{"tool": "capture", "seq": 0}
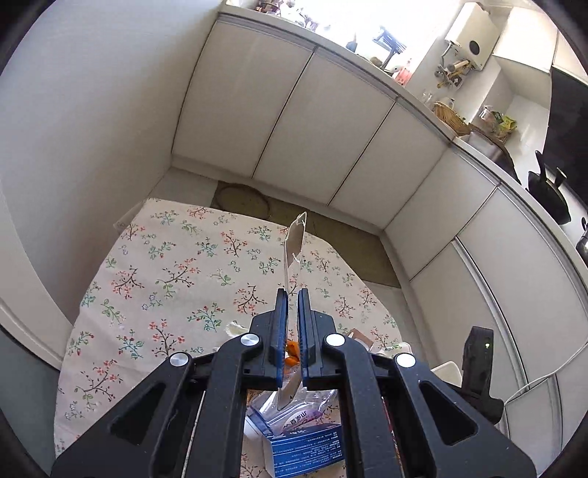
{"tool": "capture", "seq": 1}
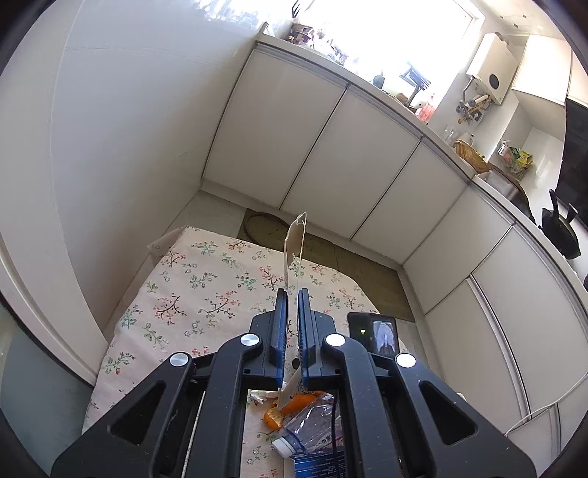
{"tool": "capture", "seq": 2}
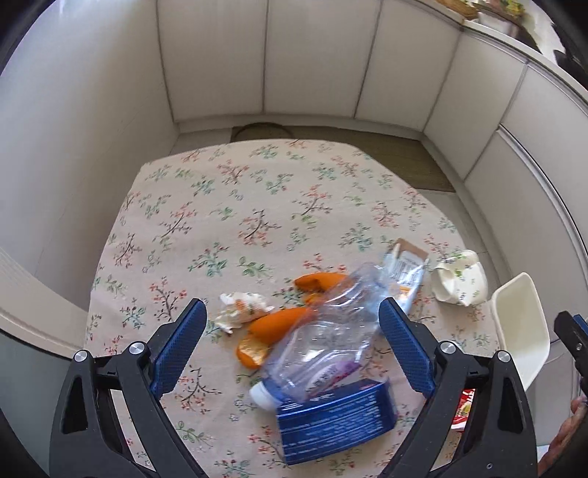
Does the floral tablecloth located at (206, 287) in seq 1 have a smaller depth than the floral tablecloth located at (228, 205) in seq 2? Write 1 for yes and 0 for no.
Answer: 0
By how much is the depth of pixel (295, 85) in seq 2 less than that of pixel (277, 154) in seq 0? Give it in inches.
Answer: 7.1
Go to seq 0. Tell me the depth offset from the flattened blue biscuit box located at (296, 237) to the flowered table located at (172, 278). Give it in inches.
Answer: 7.2
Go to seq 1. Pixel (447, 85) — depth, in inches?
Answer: 40.5
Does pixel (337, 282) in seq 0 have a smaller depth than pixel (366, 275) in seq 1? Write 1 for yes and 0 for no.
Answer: 1
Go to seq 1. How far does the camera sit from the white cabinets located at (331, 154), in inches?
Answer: 35.1
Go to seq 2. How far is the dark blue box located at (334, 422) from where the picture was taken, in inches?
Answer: 6.0
